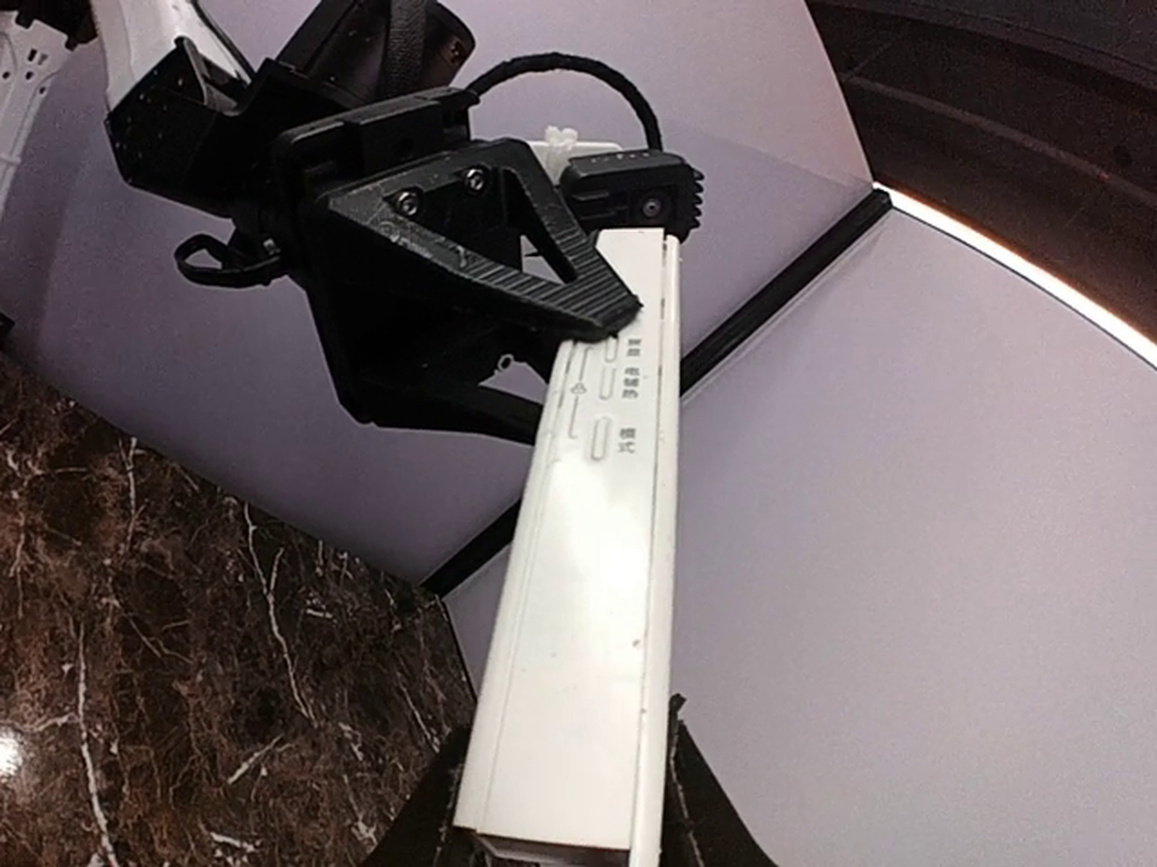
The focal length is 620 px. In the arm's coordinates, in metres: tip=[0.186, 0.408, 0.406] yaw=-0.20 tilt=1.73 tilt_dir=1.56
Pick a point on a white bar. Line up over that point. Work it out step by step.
White bar: pixel (568, 745)
Spot straight below the gripper: below the picture
Gap right in the picture ≈ -0.012 m
Gap up in the picture ≈ -0.019 m (measured in the arm's xy plane; from this camera angle, the point appears above the landing spot)
Picture right, in the arm's axes = (cos(yaw), sin(yaw)) = (cos(-0.20), sin(-0.20)) = (0.980, -0.199)
Picture up, in the arm's axes = (-sin(yaw), cos(yaw)) = (0.199, 0.980)
Move = gap right × picture right + gap up × picture up = -0.012 × (0.980, -0.199) + (-0.019) × (0.199, 0.980) = (-0.016, -0.016) m
New position = tip + move = (0.186, 0.408) + (-0.016, -0.016) = (0.170, 0.392) m
Distance to move = √((-0.016)² + (-0.016)²) = 0.023 m
Lined up before moving (within 0.02 m)? 0.023 ≥ 0.02, so no
